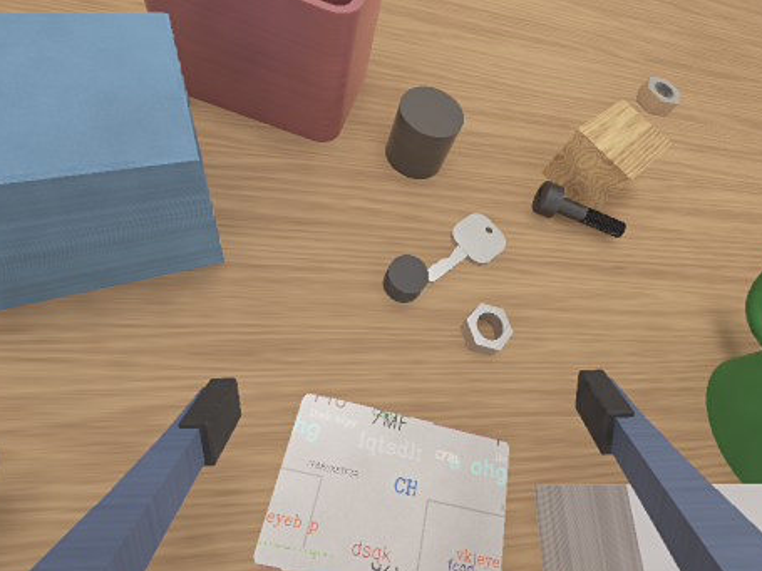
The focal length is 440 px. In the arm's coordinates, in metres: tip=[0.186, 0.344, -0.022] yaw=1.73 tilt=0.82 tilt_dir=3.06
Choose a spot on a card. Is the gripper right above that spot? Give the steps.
Card: pixel (389, 504)
Going straight down, the gripper lands at: (362, 426)
Error right in the picture ≈ 0.010 m
Error up in the picture ≈ -0.026 m
Picture right, in the arm's axes = (cos(yaw), sin(yaw)) = (cos(1.73), sin(1.73)) = (-0.159, 0.987)
Picture up, in the arm's axes = (-sin(yaw), cos(yaw)) = (-0.987, -0.159)
Move = error right × picture right + error up × picture up = 0.010 × (-0.159, 0.987) + (-0.026) × (-0.987, -0.159) = (0.024, 0.014) m
Target = tip + move = (0.186, 0.344) + (0.024, 0.014) = (0.210, 0.358) m
Length of the move = √(0.024² + 0.014²) = 0.028 m
Lined up (within 0.02 m)? 0.028 ≥ 0.02, so no
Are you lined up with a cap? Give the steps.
Cap: pixel (406, 278)
Going straight down, the gripper lands at: (362, 426)
Error right in the picture ≈ 0.014 m
Error up in the picture ≈ 0.058 m
Picture right, in the arm's axes = (cos(yaw), sin(yaw)) = (cos(1.73), sin(1.73)) = (-0.159, 0.987)
Picture up, in the arm's axes = (-sin(yaw), cos(yaw)) = (-0.987, -0.159)
Move = error right × picture right + error up × picture up = 0.014 × (-0.159, 0.987) + 0.058 × (-0.987, -0.159) = (-0.059, 0.005) m
Target = tip + move = (0.186, 0.344) + (-0.059, 0.005) = (0.127, 0.349) m
Length of the move = √((-0.059)² + 0.005²) = 0.059 m
Lined up (within 0.02 m)? 0.059 ≥ 0.02, so no
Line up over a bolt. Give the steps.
Bolt: pixel (556, 203)
Going straight down, the gripper lands at: (362, 426)
Error right in the picture ≈ 0.097 m
Error up in the picture ≈ 0.107 m
Picture right, in the arm's axes = (cos(yaw), sin(yaw)) = (cos(1.73), sin(1.73)) = (-0.159, 0.987)
Picture up, in the arm's axes = (-sin(yaw), cos(yaw)) = (-0.987, -0.159)
Move = error right × picture right + error up × picture up = 0.097 × (-0.159, 0.987) + 0.107 × (-0.987, -0.159) = (-0.121, 0.079) m
Target = tip + move = (0.186, 0.344) + (-0.121, 0.079) = (0.065, 0.423) m
Length of the move = √((-0.121)² + 0.079²) = 0.145 m
Lined up to begin with (within 0.02 m)? 0.145 ≥ 0.02, so no
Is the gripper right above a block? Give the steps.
Block: pixel (71, 158)
Going straight down, the gripper lands at: (362, 426)
Error right in the picture ≈ -0.091 m
Error up in the picture ≈ 0.058 m
Picture right, in the arm's axes = (cos(yaw), sin(yaw)) = (cos(1.73), sin(1.73)) = (-0.159, 0.987)
Picture up, in the arm's axes = (-sin(yaw), cos(yaw)) = (-0.987, -0.159)
Move = error right × picture right + error up × picture up = -0.091 × (-0.159, 0.987) + 0.058 × (-0.987, -0.159) = (-0.043, -0.099) m
Target = tip + move = (0.186, 0.344) + (-0.043, -0.099) = (0.143, 0.245) m
Length of the move = √((-0.043)² + (-0.099)²) = 0.108 m
Lined up (within 0.02 m)? 0.108 ≥ 0.02, so no
